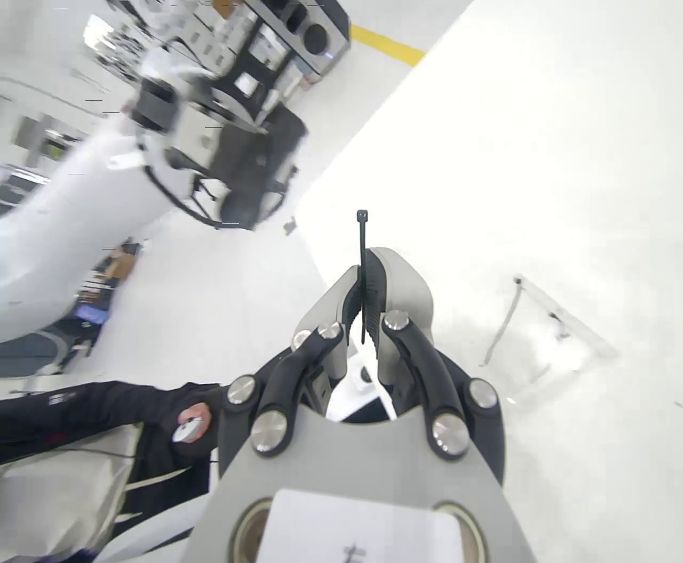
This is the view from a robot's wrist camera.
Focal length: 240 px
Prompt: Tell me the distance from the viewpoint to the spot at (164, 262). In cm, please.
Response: About 301.7 centimetres

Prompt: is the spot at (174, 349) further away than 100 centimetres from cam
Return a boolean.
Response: True

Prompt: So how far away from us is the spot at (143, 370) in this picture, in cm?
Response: About 241.9 centimetres

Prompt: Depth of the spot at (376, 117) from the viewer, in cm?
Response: About 47.1 centimetres

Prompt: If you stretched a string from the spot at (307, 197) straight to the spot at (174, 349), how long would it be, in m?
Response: About 2.460 metres

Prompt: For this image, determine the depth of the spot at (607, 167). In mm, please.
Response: About 243 millimetres

